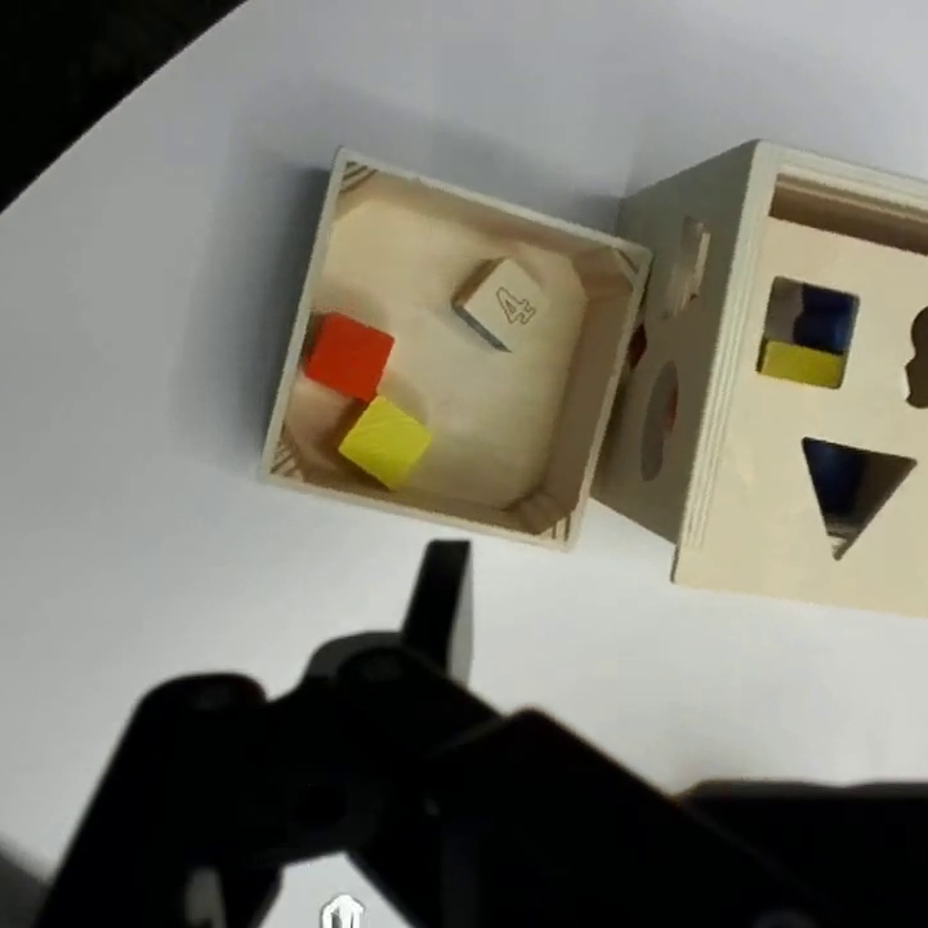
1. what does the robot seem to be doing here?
sorting or picking up toy blocks
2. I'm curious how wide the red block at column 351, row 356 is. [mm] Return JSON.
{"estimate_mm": 32}
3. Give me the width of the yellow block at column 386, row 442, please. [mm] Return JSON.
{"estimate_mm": 32}
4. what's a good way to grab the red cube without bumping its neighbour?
grip opposite sides from above, gently
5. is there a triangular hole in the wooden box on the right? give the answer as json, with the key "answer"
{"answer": "yes"}
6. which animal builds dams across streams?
a beaver
